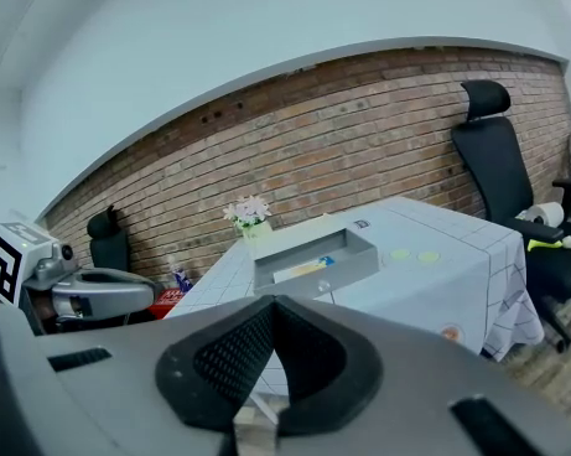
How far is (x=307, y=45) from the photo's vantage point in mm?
553

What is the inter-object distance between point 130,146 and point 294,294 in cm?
126.0

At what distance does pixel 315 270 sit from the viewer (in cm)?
33.5

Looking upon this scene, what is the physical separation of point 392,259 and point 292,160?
61.4 centimetres

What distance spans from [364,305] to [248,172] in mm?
754

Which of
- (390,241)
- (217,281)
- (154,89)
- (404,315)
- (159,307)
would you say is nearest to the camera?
(404,315)

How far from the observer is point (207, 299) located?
1.447 ft

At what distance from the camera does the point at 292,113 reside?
76.4 centimetres

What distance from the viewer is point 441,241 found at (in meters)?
0.368

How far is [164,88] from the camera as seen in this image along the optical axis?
631 mm

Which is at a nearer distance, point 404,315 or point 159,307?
point 404,315

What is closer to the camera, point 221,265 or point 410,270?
point 410,270

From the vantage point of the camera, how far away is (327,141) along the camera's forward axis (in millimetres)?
789

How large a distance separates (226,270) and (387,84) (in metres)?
1.060

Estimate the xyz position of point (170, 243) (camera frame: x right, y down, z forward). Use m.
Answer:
(-0.690, 0.106, 1.011)

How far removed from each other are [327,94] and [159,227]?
3.850 feet

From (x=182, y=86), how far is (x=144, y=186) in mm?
635

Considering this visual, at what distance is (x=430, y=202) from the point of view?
81.6 cm

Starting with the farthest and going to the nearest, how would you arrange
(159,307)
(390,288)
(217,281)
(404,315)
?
(159,307)
(217,281)
(390,288)
(404,315)

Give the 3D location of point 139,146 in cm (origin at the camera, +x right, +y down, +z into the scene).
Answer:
(-87.4, -47.1, 86.3)

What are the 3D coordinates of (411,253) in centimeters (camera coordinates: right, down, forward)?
(27.6, 6.0, 37.5)

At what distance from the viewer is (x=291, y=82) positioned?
72.1 centimetres

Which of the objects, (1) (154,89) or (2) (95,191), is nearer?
(1) (154,89)
